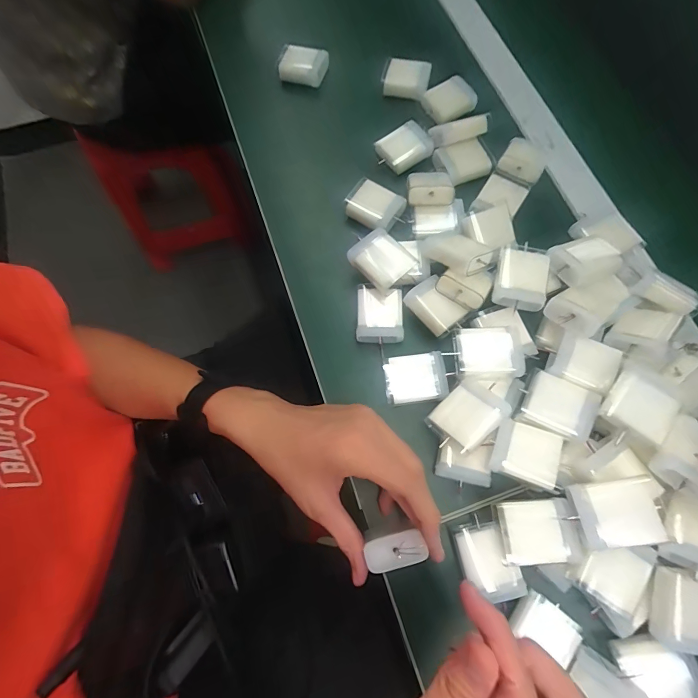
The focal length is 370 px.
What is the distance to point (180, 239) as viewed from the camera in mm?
1277

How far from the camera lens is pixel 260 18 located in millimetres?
564

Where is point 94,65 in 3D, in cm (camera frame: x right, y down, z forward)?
(-49.2, -54.8, 72.3)

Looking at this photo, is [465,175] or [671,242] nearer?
[465,175]

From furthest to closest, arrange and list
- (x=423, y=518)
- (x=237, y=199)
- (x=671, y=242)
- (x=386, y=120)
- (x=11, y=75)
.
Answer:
(x=237, y=199), (x=671, y=242), (x=11, y=75), (x=386, y=120), (x=423, y=518)

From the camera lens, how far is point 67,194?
138.7 cm

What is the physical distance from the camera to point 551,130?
0.409 m

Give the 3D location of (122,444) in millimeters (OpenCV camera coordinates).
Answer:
(-220, 92, 362)

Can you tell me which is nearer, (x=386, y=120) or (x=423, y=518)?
(x=423, y=518)

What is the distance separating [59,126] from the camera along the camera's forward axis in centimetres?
131.1

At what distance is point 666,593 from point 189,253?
1426 mm

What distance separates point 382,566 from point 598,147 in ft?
2.969

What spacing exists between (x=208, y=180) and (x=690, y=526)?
3.792 ft

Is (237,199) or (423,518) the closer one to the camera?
(423,518)

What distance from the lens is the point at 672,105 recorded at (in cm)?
71.0

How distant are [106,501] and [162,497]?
0.182ft

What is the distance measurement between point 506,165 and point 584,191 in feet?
0.263

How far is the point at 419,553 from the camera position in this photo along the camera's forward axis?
24.7 centimetres

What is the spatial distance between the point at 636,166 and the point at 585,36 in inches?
12.33

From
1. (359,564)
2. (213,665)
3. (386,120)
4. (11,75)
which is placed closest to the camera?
(359,564)

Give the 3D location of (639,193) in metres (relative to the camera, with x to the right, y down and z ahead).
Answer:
(0.638, -0.343, 0.824)

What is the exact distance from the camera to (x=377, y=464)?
23.9 cm

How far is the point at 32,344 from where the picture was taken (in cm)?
29.9
